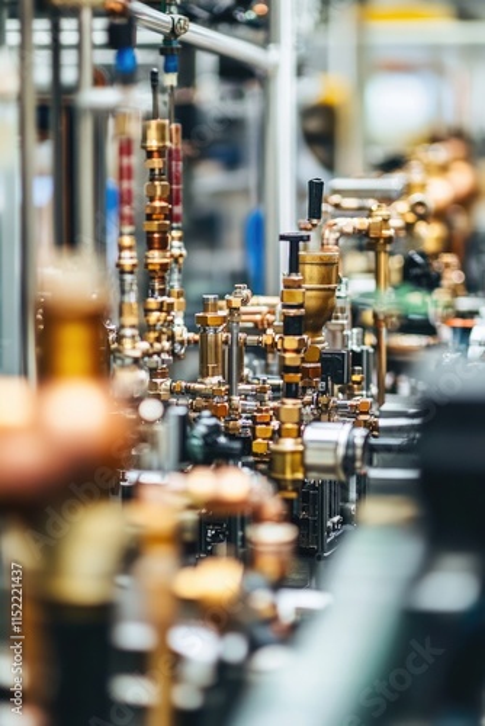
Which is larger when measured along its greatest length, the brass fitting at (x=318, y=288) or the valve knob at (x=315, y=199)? the brass fitting
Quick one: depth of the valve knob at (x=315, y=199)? 1.94 metres
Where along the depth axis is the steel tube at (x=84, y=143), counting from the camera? 2.44 metres
